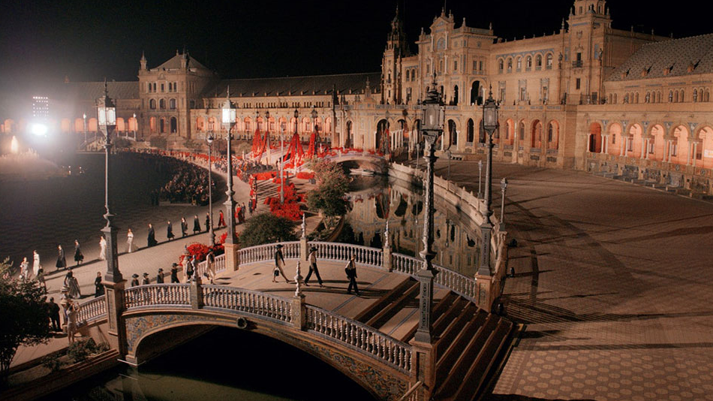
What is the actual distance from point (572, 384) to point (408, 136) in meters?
63.5

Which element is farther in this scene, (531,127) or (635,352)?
(531,127)

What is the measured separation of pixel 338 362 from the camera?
45.4 ft

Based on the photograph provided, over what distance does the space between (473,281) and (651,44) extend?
53020 millimetres

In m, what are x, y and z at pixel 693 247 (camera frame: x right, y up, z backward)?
(14.63, -2.03, -24.33)

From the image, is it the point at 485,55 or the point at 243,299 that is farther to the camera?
the point at 485,55

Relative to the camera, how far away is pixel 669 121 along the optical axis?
43.9 m

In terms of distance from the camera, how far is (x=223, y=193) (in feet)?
165

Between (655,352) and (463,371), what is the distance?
16.4 ft

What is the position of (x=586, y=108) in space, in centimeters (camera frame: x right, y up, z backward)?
(2235, 893, -5460)

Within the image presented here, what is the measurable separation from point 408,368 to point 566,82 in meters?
56.3

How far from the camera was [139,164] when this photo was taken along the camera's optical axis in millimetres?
76288

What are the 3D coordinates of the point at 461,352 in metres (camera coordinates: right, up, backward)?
(2.64, -3.81, -14.16)

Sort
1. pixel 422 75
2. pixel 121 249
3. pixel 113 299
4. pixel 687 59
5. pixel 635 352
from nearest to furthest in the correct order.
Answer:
pixel 635 352, pixel 113 299, pixel 121 249, pixel 687 59, pixel 422 75

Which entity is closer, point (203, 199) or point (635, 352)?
point (635, 352)

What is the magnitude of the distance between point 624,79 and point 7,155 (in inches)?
2874

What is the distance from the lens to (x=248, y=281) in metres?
18.5

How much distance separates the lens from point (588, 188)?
141 feet

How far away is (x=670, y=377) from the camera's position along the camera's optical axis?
505 inches

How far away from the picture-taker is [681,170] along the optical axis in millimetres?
40977

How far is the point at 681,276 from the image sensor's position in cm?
2024

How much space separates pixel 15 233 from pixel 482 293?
1161 inches

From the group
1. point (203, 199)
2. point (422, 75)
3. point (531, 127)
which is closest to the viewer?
point (203, 199)
